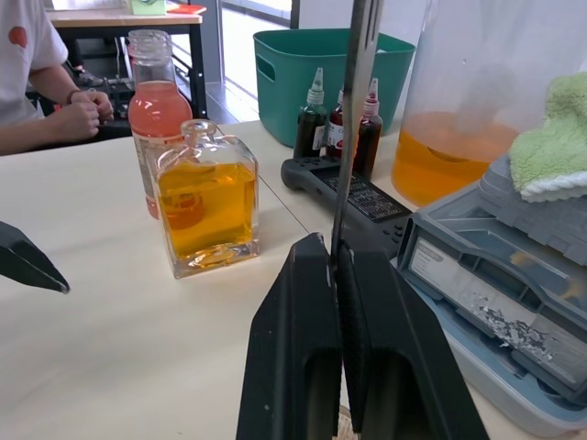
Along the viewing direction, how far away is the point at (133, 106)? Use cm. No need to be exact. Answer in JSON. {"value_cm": 35}
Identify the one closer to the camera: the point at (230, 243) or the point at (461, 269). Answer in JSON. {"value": "point at (461, 269)"}
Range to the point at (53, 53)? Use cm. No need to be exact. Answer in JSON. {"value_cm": 97}
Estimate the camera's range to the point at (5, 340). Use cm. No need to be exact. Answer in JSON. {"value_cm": 27}
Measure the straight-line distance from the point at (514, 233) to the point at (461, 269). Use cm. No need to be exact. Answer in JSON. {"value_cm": 5}
